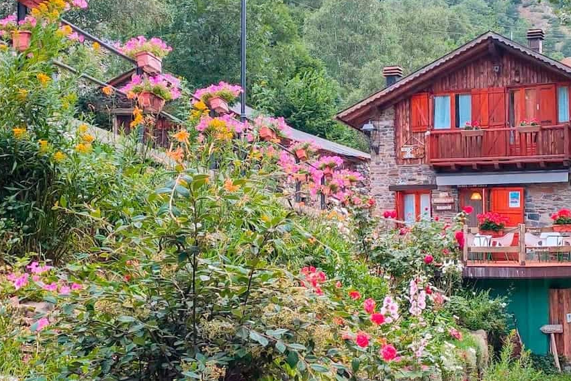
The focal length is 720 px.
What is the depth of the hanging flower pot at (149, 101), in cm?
605.9
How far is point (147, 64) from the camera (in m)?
7.105
